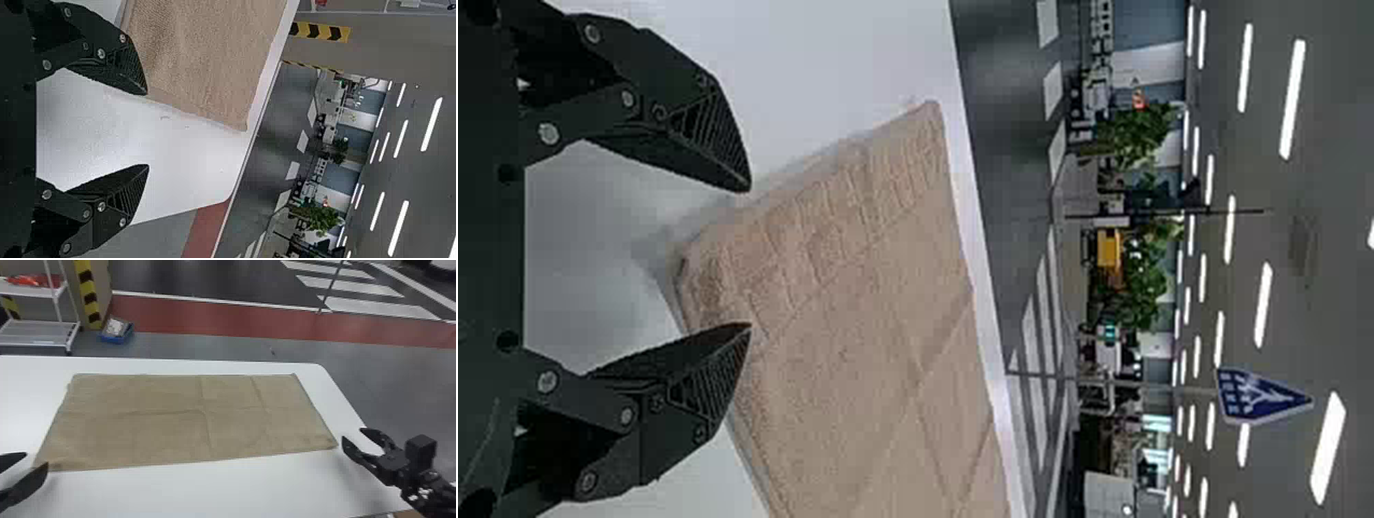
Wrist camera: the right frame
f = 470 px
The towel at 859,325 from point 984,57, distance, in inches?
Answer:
The distance is about 147.1 inches.
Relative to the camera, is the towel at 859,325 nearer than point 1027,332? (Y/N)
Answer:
Y.
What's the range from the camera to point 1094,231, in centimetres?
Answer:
That's 994.8 centimetres.
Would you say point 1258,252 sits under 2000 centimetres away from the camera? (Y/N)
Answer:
Y.
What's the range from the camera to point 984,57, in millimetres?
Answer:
Approximately 3662 millimetres.
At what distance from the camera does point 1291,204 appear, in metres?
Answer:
5.223 metres or so.
